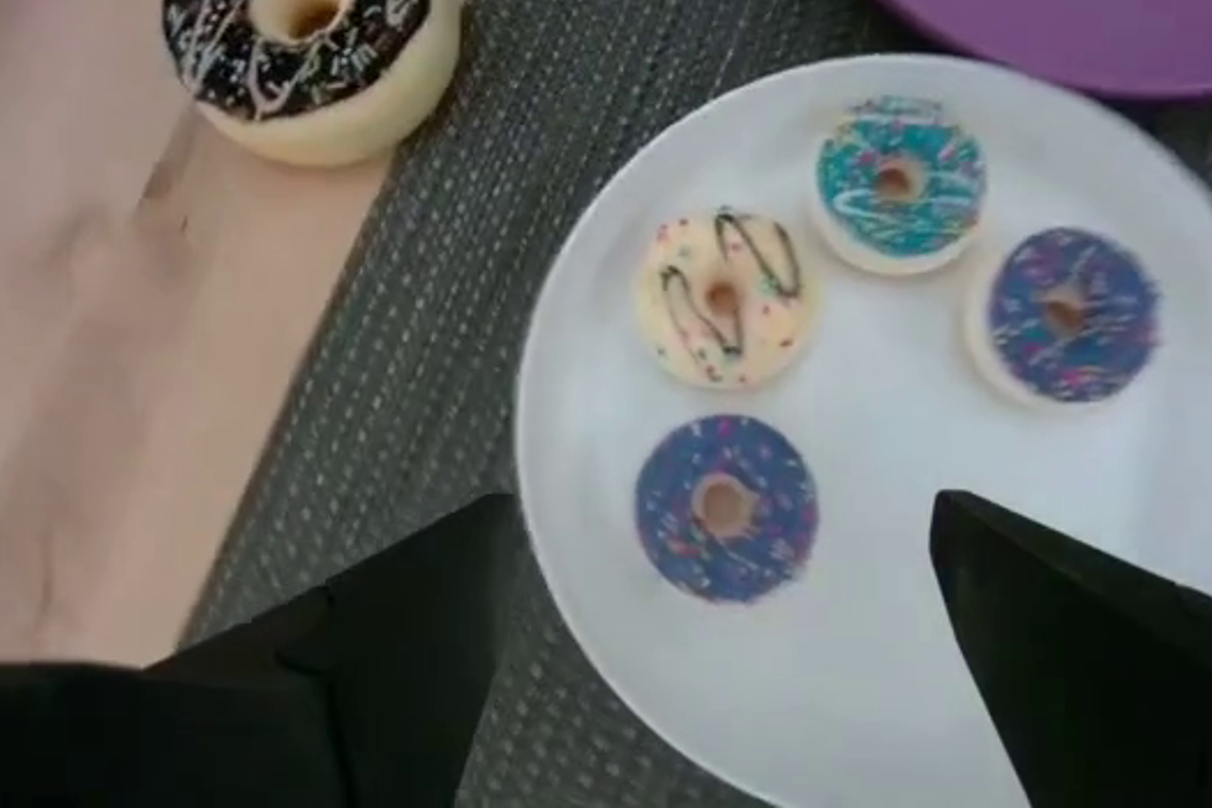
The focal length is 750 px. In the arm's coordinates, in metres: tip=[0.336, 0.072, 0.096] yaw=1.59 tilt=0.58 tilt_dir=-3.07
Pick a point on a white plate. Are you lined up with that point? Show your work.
White plate: at (809, 691)
Where the gripper would land: (716, 549)
Offset right in the image ≈ 0.024 m
Offset up in the image ≈ -0.035 m
Image right, in the arm's axes = (cos(yaw), sin(yaw)) = (cos(1.59), sin(1.59)) = (-0.019, 1.000)
Image up, in the arm's axes = (-sin(yaw), cos(yaw)) = (-1.000, -0.019)
Move = offset right · image right + offset up · image up = 0.024 · (-0.019, 1.000) + (-0.035) · (-1.000, -0.019) = (0.035, 0.025) m
Target = tip + move = (0.336, 0.072) + (0.035, 0.025) = (0.371, 0.097) m
Distance to move = √(0.035² + 0.025²) = 0.043 m
Lined up (within 0.02 m)? 0.043 ≥ 0.02, so no
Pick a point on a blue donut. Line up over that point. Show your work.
Blue donut: at (1081, 365)
Where the gripper would land: (716, 549)
Offset right in the image ≈ 0.095 m
Offset up in the image ≈ 0.046 m
Image right, in the arm's axes = (cos(yaw), sin(yaw)) = (cos(1.59), sin(1.59)) = (-0.019, 1.000)
Image up, in the arm's axes = (-sin(yaw), cos(yaw)) = (-1.000, -0.019)
Move = offset right · image right + offset up · image up = 0.095 · (-0.019, 1.000) + 0.046 · (-1.000, -0.019) = (-0.048, 0.094) m
Target = tip + move = (0.336, 0.072) + (-0.048, 0.094) = (0.288, 0.166) m
Distance to move = √((-0.048)² + 0.094²) = 0.106 m
Lined up before moving (within 0.02 m)? 0.106 ≥ 0.02, so no
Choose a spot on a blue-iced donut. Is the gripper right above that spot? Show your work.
Blue-iced donut: at (728, 495)
Where the gripper would land: (716, 549)
Offset right in the image ≈ 0.003 m
Offset up in the image ≈ 0.014 m
Image right, in the arm's axes = (cos(yaw), sin(yaw)) = (cos(1.59), sin(1.59)) = (-0.019, 1.000)
Image up, in the arm's axes = (-sin(yaw), cos(yaw)) = (-1.000, -0.019)
Move = offset right · image right + offset up · image up = 0.003 · (-0.019, 1.000) + 0.014 · (-1.000, -0.019) = (-0.014, 0.003) m
Target = tip + move = (0.336, 0.072) + (-0.014, 0.003) = (0.322, 0.075) m
Distance to move = √((-0.014)² + 0.003²) = 0.014 m
Lined up (within 0.02 m)? 0.014 < 0.02, so yes
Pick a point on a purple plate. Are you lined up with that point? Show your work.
Purple plate: at (1116, 35)
Where the gripper would land: (716, 549)
Offset right in the image ≈ 0.120 m
Offset up in the image ≈ 0.147 m
Image right, in the arm's axes = (cos(yaw), sin(yaw)) = (cos(1.59), sin(1.59)) = (-0.019, 1.000)
Image up, in the arm's axes = (-sin(yaw), cos(yaw)) = (-1.000, -0.019)
Move = offset right · image right + offset up · image up = 0.120 · (-0.019, 1.000) + 0.147 · (-1.000, -0.019) = (-0.149, 0.117) m
Target = tip + move = (0.336, 0.072) + (-0.149, 0.117) = (0.187, 0.189) m
Distance to move = √((-0.149)² + 0.117²) = 0.189 m
Lined up (within 0.02 m)? 0.189 ≥ 0.02, so no
